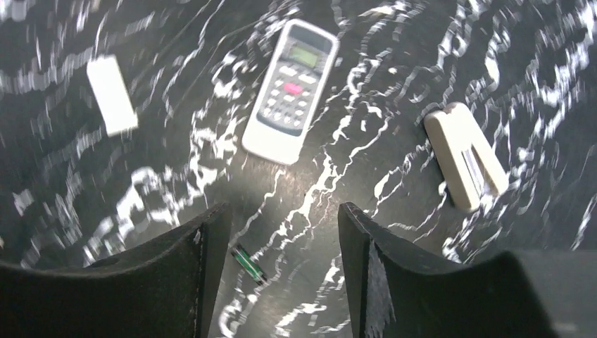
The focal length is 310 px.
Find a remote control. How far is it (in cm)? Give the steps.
Location: (301, 63)
Edge pixels: (266, 158), (315, 26)
Span in the image = √((315 − 266)² + (158 − 26)²) = 141 px
True span ≈ 13.4 cm
Distance = focal length × true span / span in the image = 310 × 13.4 / 141 = 29.5 cm
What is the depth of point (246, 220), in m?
0.289
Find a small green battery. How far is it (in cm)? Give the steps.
Location: (239, 253)
Edge pixels: (234, 247), (264, 282)
Span in the image = √((264 − 234)² + (282 − 247)²) = 46 px
True span ≈ 4.5 cm
Distance = focal length × true span / span in the image = 310 × 4.5 / 46 = 30.3 cm
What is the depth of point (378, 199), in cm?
31.2
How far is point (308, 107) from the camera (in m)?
0.285
